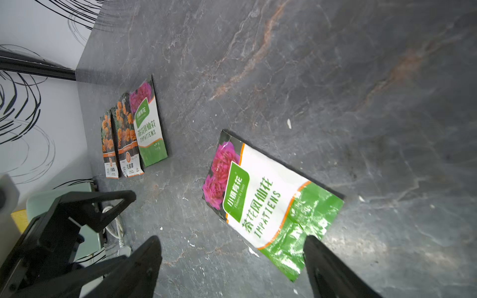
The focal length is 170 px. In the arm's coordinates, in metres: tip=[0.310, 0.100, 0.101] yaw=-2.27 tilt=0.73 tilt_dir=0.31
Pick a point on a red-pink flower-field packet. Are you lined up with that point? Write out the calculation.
Red-pink flower-field packet: at (274, 206)
Spot straight below the gripper: (290, 194)
Gap right in the picture ≈ -0.016 m
Gap up in the picture ≈ -0.016 m
Picture right, in the arm's axes = (cos(yaw), sin(yaw)) = (cos(-2.27), sin(-2.27)) = (-0.644, -0.765)
Picture up, in the arm's axes = (-sin(yaw), cos(yaw)) = (0.765, -0.644)
Move = gap right × picture right + gap up × picture up = -0.016 × (-0.644, -0.765) + (-0.016) × (0.765, -0.644) = (-0.002, 0.023) m
Target = tip + move = (0.310, 0.100) + (-0.002, 0.023) = (0.308, 0.123) m
Length of the move = √((-0.002)² + 0.023²) = 0.023 m
Lined up (within 0.02 m)? 0.023 ≥ 0.02, so no
